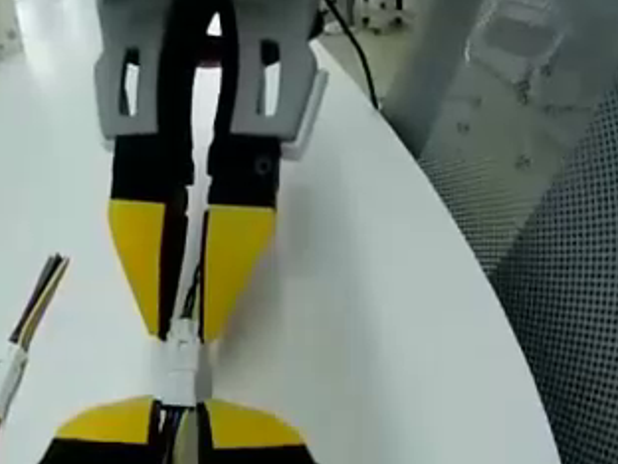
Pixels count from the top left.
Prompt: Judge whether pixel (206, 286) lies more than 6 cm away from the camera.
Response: yes

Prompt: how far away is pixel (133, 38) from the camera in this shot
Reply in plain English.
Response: Measured from the camera, pixel (133, 38) is 12.7 cm away.

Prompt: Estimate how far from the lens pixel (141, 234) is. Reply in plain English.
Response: The distance from the camera to pixel (141, 234) is 12.8 cm.

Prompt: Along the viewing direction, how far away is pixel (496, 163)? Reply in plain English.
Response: The z-distance from the camera to pixel (496, 163) is 23.8 cm.

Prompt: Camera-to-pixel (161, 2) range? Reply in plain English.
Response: The estimated depth of pixel (161, 2) from the camera is 12.6 cm.

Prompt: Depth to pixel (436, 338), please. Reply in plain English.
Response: The camera is separated from pixel (436, 338) by 17.4 cm.

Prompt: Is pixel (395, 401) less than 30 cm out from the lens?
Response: yes

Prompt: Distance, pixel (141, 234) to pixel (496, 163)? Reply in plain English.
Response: The actual distance between pixel (141, 234) and pixel (496, 163) is close to 20.9 cm.

